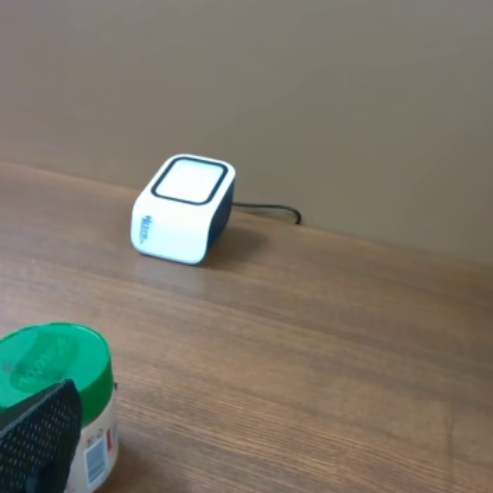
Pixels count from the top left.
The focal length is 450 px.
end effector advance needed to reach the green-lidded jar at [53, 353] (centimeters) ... 12
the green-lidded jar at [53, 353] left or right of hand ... left
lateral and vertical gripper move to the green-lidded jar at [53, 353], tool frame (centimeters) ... left: 13; down: 8
